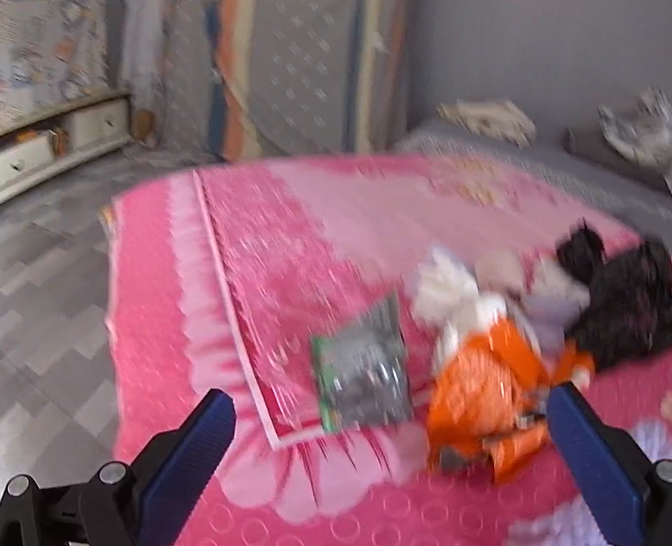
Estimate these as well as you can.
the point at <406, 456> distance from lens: 198 mm
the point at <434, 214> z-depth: 491 mm
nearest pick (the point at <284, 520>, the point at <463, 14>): the point at <284, 520>
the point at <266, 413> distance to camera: 219 mm
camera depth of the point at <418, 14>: 1993 mm
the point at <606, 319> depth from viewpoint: 233 mm
